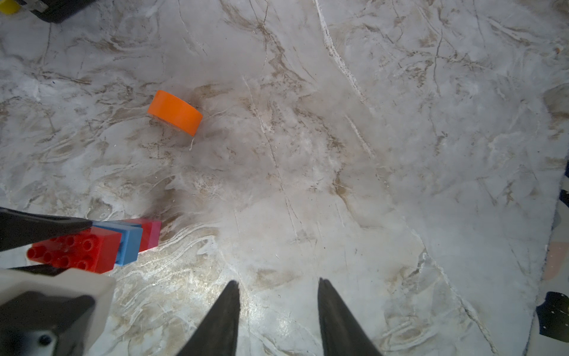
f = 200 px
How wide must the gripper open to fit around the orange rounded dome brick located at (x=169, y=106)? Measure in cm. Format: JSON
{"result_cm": 3.2}
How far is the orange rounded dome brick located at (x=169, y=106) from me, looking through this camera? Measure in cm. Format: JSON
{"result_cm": 25.2}
